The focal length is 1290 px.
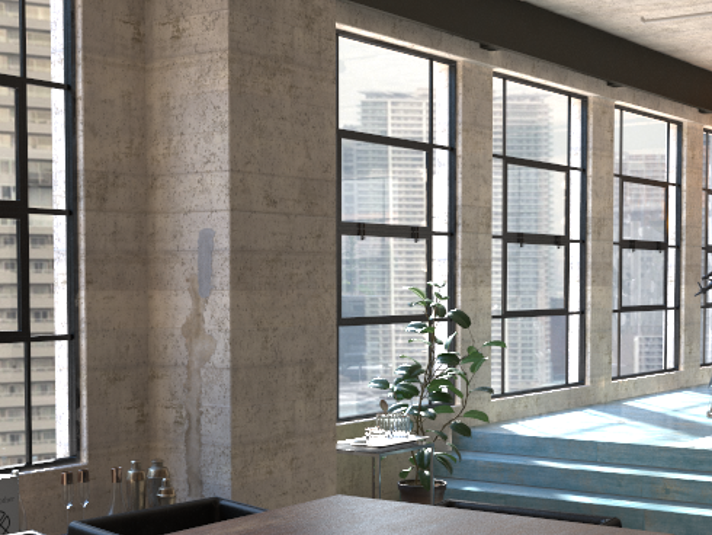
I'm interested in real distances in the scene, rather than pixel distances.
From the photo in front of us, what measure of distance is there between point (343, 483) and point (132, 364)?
210 centimetres

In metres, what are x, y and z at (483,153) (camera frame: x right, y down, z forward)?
(0.96, -0.85, 9.80)

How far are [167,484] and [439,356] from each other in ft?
7.96

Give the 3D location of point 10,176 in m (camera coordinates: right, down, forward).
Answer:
(-1.65, -0.43, 6.20)

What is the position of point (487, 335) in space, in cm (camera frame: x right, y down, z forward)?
(100, 52, 985)

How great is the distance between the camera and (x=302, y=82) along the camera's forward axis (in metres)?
7.03

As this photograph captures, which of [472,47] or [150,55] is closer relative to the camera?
[150,55]

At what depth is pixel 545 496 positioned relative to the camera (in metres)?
8.26

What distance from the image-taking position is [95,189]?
21.5 ft

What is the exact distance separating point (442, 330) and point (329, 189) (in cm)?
252

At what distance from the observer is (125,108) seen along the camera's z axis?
6.73 metres

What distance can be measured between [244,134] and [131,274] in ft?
3.10

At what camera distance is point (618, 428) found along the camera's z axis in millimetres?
9520

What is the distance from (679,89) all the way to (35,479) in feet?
27.1

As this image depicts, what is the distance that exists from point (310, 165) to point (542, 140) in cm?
413

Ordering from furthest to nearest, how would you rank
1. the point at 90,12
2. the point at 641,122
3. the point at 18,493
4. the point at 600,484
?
the point at 641,122 → the point at 600,484 → the point at 90,12 → the point at 18,493

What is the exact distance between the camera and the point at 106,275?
660 cm

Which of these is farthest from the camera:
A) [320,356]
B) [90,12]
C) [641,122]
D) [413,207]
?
[641,122]

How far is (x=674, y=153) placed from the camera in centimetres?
1315

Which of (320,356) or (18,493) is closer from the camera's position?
(18,493)

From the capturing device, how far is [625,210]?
1214 cm

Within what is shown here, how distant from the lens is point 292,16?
6.96 metres

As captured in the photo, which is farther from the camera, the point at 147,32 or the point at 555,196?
the point at 555,196
